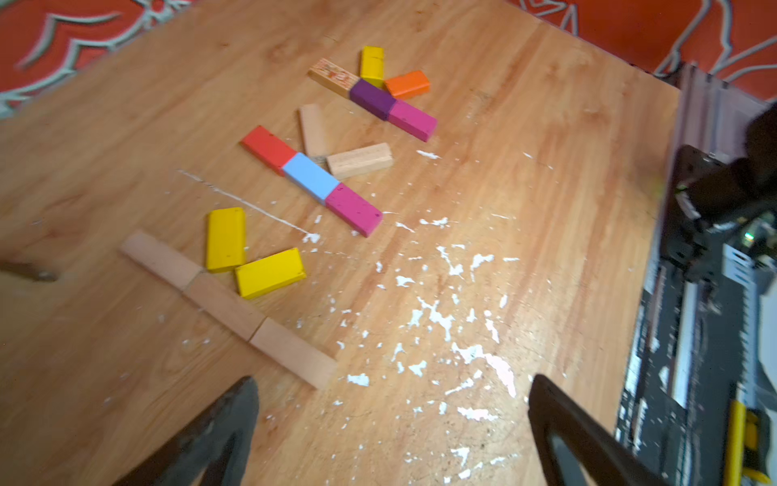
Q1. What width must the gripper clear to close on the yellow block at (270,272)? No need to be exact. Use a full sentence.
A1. The real width of the yellow block at (270,272) is roughly 32 mm.

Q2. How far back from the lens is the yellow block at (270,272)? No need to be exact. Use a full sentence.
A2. Along the camera's viewing axis, the yellow block at (270,272) is 262 mm out.

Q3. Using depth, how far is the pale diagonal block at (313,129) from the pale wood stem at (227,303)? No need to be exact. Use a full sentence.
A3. The distance of the pale diagonal block at (313,129) from the pale wood stem is about 204 mm.

